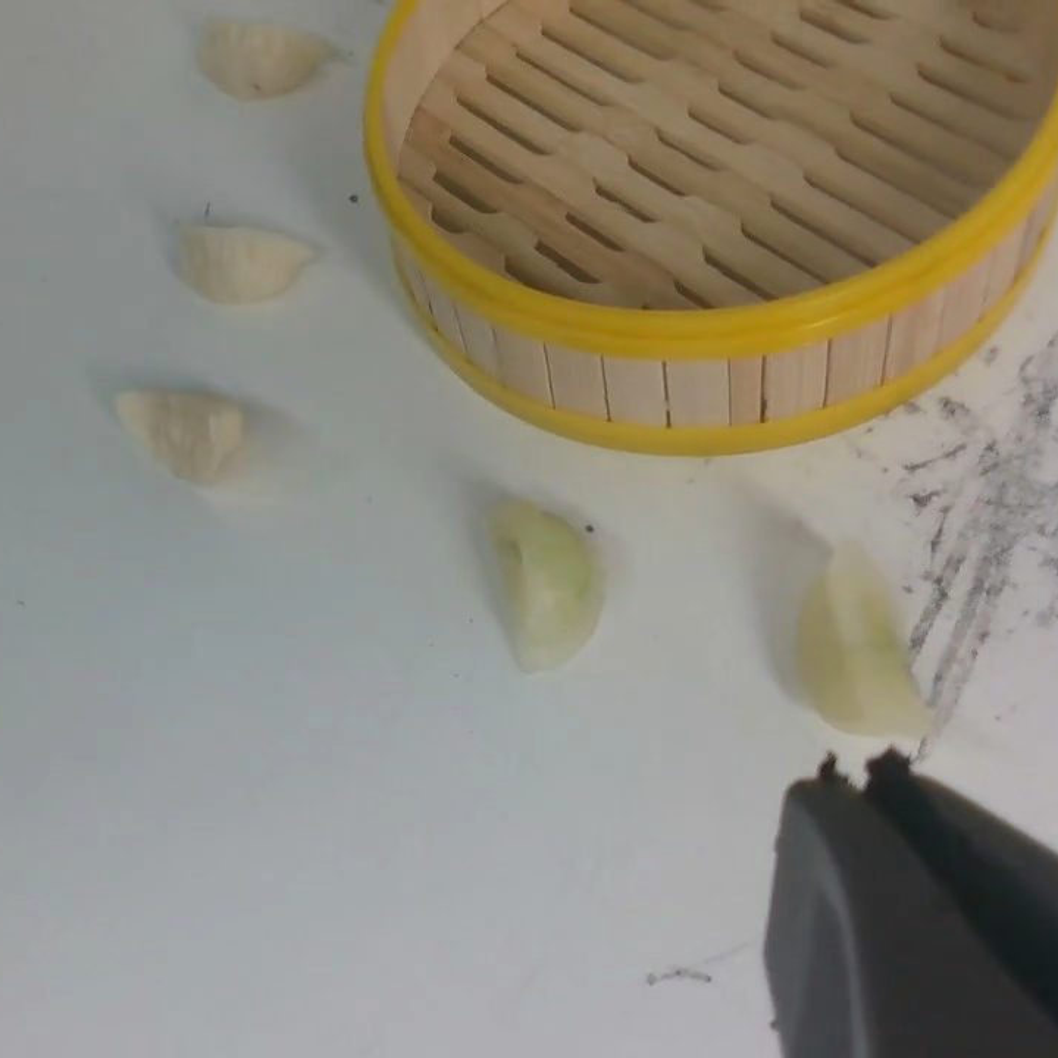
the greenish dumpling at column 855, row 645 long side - 4.7 cm
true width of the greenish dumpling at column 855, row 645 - 3.0 cm
